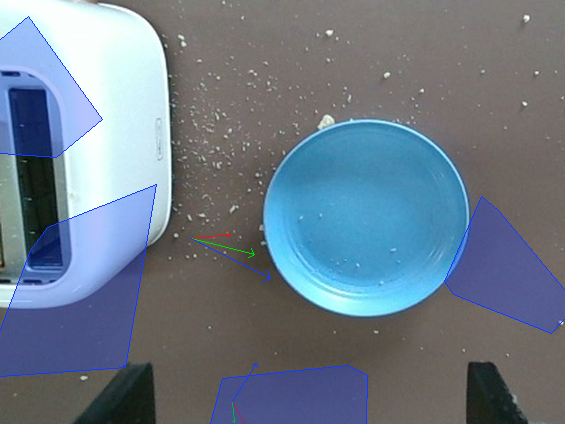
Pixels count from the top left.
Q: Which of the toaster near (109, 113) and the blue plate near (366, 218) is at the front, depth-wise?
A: The toaster
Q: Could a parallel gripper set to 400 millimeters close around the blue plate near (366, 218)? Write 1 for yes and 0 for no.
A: 1
